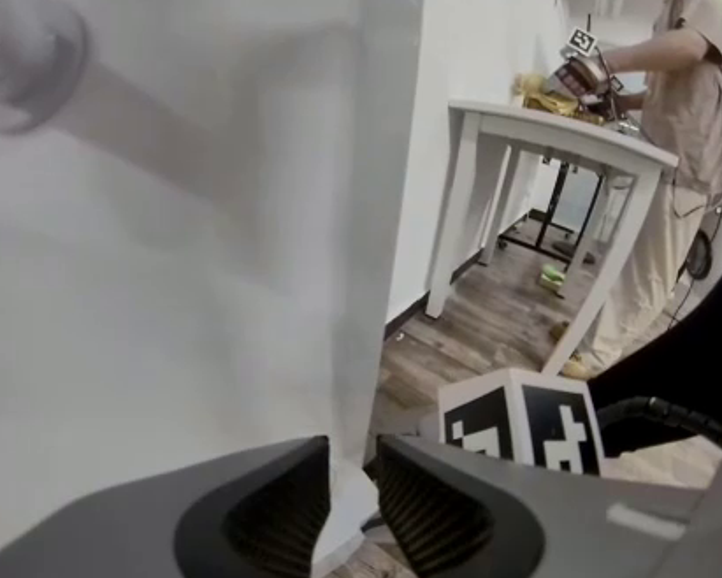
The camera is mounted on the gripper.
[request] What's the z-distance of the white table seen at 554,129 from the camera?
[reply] 524 millimetres
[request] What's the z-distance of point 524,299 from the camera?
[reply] 1227 millimetres
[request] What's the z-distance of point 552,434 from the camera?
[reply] 89 millimetres
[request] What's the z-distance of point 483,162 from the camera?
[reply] 1014 millimetres
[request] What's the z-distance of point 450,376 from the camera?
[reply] 779 millimetres
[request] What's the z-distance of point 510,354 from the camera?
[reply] 884 millimetres
